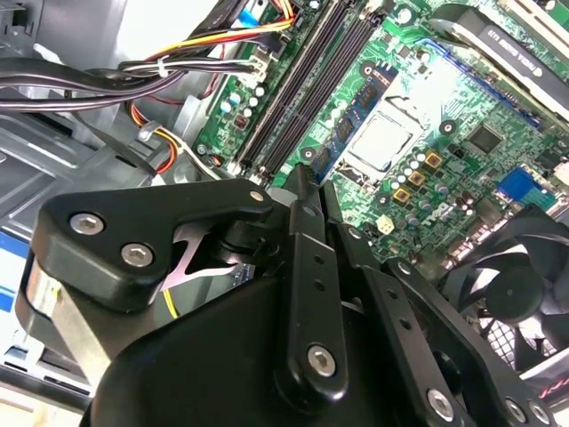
How far off is the spot at pixel (104, 350) from whoever took this picture? [millimeters] Answer in JSON. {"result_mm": 64}
Say the depth of the spot at pixel (411, 129). [millimeters] Answer in JSON. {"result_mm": 259}
Estimate the distance between the camera and the spot at pixel (20, 68). [millimeters] Answer in JSON. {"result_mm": 160}
The spot at pixel (236, 313) nearer to the lens than the spot at pixel (403, 24)? Answer in JSON. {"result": true}
Estimate, in the real 3D scene, the distance from the spot at pixel (403, 24) to the spot at pixel (48, 374). [millimeters] Answer in JSON. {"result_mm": 305}
